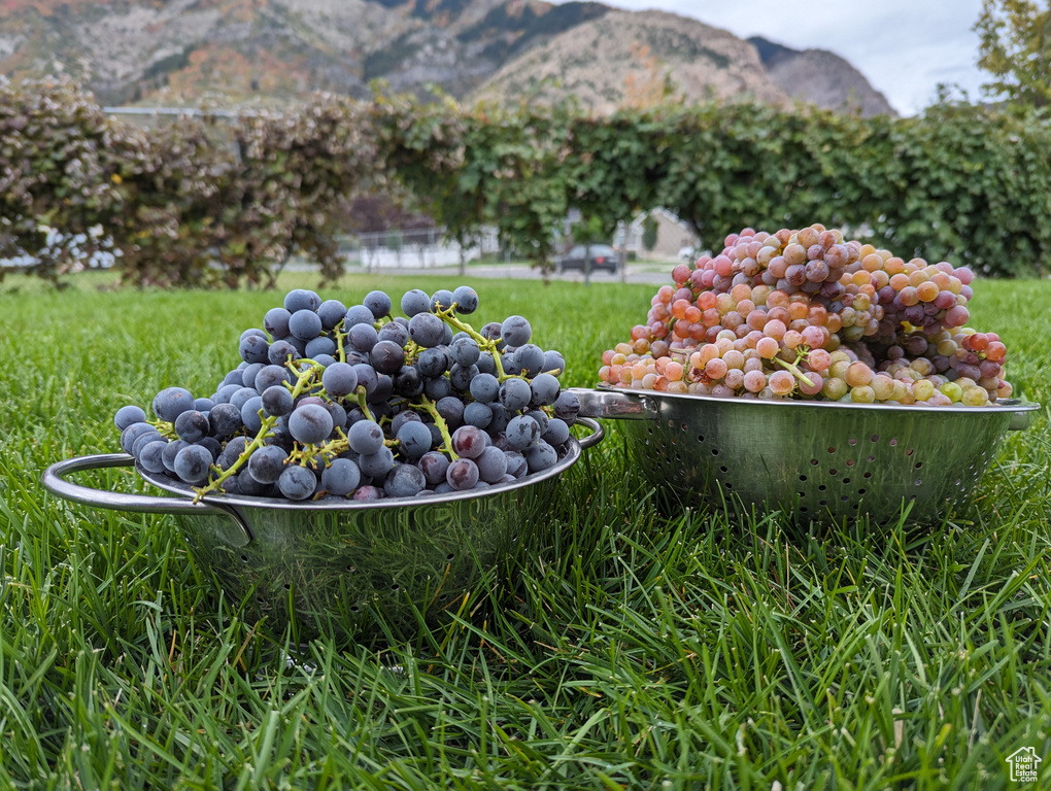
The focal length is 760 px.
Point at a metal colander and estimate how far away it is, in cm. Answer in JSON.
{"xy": [342, 544], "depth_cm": 41.5}
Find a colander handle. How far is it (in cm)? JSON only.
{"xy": [114, 496], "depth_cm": 42.4}
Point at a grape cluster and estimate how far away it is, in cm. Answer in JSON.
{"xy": [364, 406], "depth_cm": 43.8}
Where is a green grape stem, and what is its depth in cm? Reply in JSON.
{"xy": [260, 434], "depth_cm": 41.4}
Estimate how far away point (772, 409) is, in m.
0.518
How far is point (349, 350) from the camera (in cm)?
47.2
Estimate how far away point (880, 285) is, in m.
0.603
